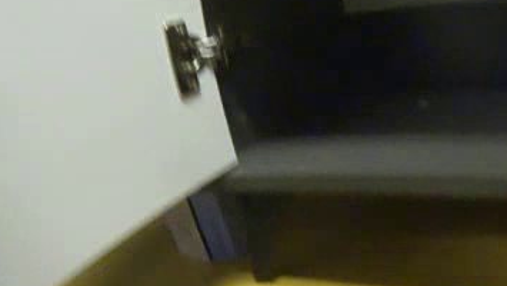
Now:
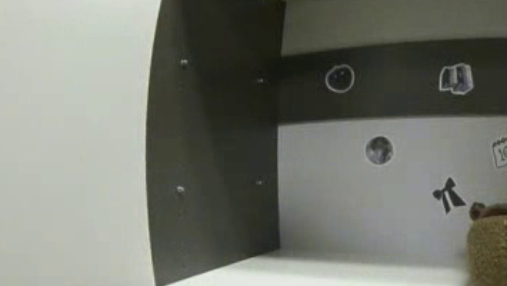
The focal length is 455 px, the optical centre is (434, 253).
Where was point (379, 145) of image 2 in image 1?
out of view
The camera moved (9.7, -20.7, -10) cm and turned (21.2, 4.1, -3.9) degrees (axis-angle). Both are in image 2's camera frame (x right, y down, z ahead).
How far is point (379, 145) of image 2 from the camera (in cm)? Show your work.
In image 1: out of view, so can't triangulate
Estimated depth: about 59.6 cm
